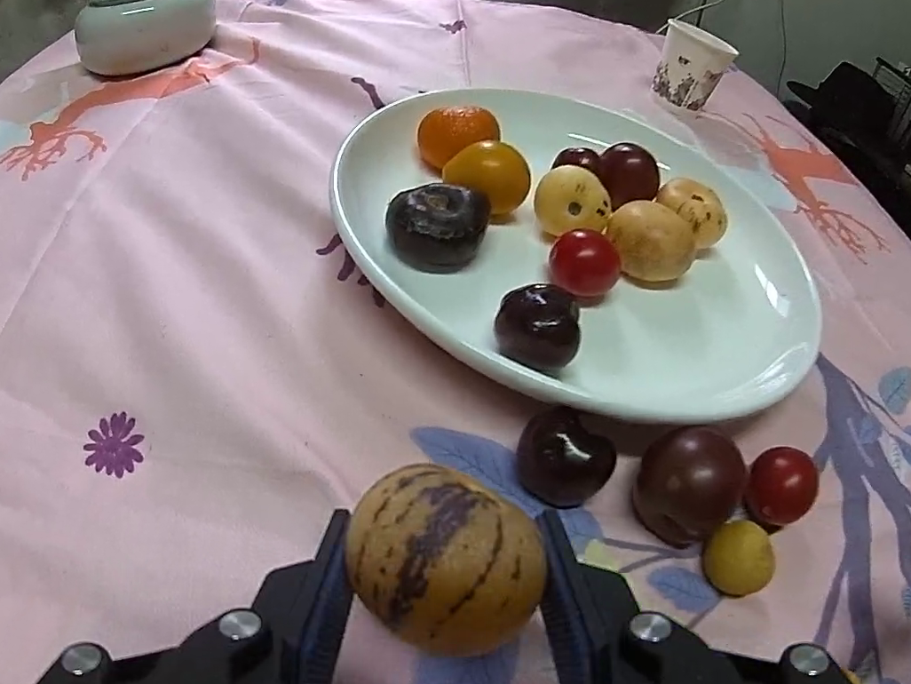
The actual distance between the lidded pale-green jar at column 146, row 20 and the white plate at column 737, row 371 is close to 50.0cm.
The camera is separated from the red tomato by 17.5cm.
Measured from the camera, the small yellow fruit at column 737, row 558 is 15.8cm away.
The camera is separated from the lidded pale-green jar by 33.4cm.
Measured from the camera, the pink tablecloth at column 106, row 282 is 21.5cm away.
